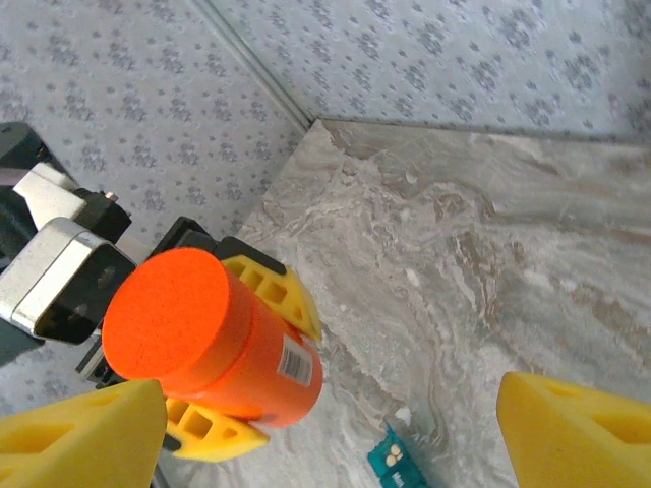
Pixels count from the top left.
Tell me the x, y, z offset in mm from the gripper's fingertips to the orange bottle, along camera axes x right, y down, z forward.
(-47, -8, 38)
Give me the position of the white barcode label, taking the gripper's closed fingertip point as the reference, in mm along the camera axes (x right, y down, z forward).
(-15, 20, 87)
